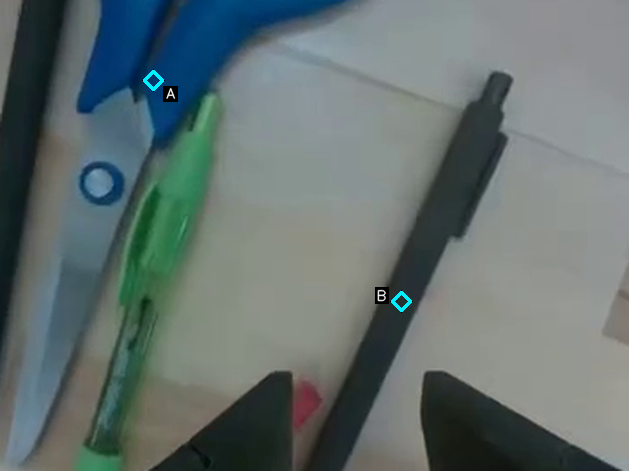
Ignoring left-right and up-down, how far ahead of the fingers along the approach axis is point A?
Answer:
2.2 in
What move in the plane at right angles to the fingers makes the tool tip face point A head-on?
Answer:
1.9 in to the left, then 2.2 in up
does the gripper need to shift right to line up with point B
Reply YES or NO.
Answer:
YES
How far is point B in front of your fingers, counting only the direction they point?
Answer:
1.9 in
